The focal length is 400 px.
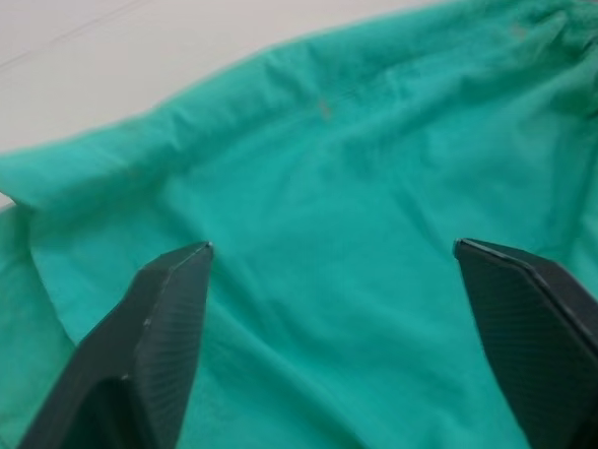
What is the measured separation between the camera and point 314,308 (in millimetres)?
192

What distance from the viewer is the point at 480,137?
0.25m

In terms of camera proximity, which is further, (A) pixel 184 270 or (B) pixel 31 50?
(B) pixel 31 50

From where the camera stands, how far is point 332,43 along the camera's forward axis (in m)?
0.23

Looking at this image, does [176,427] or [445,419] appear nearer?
[176,427]

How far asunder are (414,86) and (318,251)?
12.7cm

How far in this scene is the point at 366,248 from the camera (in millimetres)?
214

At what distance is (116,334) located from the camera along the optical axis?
0.203ft

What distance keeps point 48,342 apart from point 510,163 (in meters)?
0.26

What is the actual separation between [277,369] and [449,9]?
247mm

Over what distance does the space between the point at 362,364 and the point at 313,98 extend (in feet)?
0.49

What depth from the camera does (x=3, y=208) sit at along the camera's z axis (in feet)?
0.58

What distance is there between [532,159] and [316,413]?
0.20 metres

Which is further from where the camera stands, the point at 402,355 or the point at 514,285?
the point at 402,355

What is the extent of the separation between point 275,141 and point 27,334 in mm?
151

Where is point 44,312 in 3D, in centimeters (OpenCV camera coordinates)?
(-11.0, 3.8, 16.9)

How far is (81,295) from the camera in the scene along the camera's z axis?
172mm

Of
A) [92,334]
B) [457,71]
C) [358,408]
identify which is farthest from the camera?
[457,71]

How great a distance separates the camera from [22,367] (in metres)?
0.16

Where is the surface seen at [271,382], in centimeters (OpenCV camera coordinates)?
(-1.2, 6.8, 17.3)

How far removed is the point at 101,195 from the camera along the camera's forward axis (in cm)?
18.3

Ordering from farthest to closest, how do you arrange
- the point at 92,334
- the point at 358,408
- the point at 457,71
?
the point at 457,71, the point at 358,408, the point at 92,334

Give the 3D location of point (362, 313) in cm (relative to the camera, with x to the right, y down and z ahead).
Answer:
(3.0, 4.2, 19.3)
